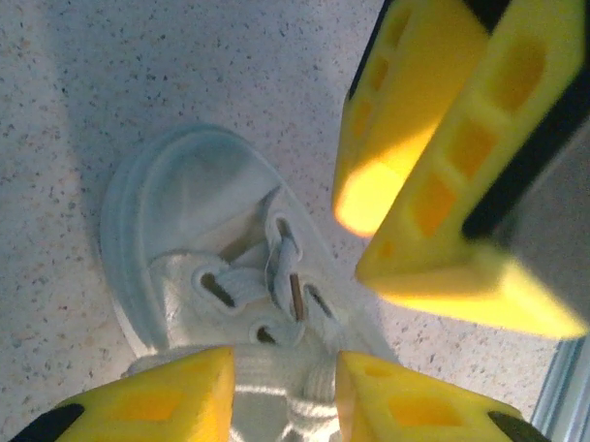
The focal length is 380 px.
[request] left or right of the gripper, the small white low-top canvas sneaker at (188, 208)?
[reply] left
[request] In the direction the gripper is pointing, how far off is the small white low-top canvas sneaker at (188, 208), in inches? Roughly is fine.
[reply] 3 inches
